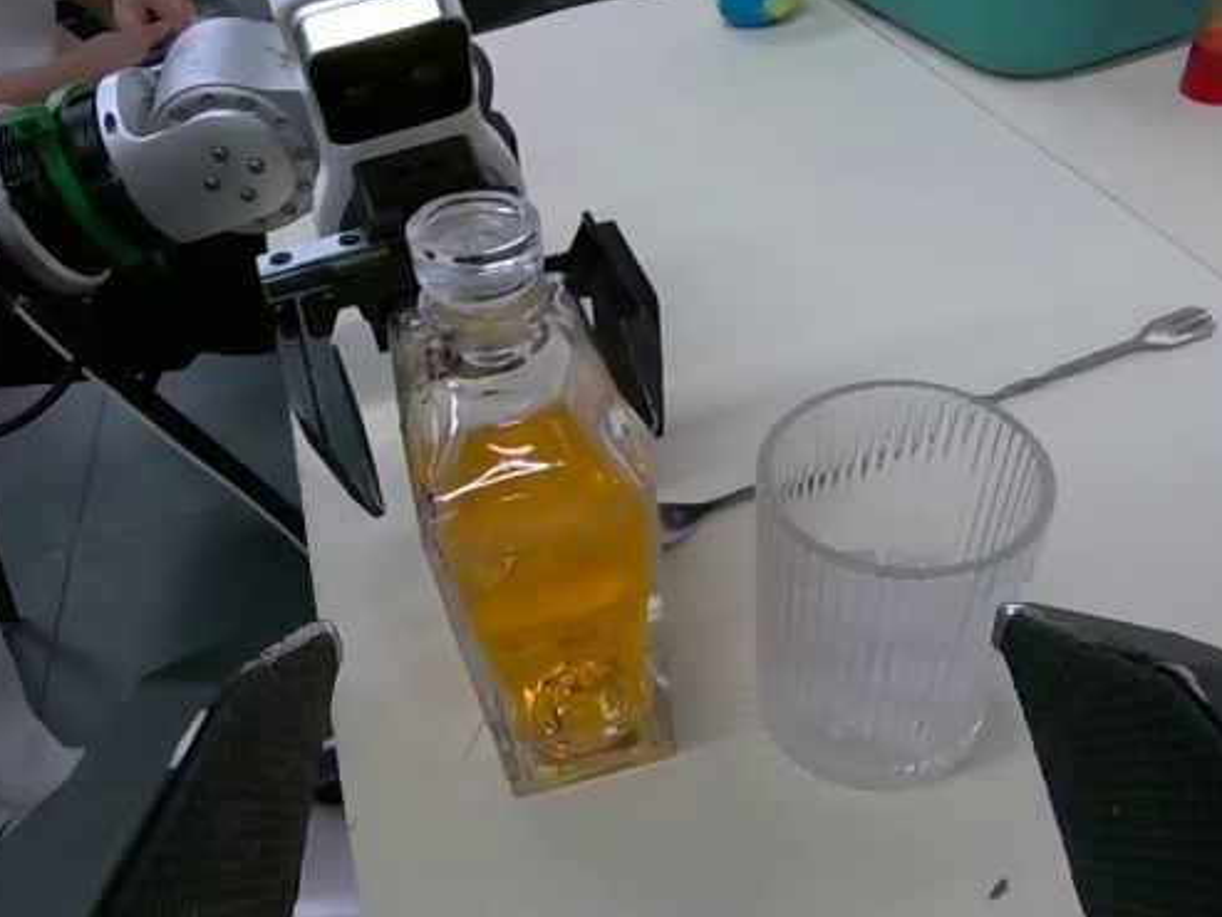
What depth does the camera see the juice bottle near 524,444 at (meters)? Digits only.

0.207

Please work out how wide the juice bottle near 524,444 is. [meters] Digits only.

0.052

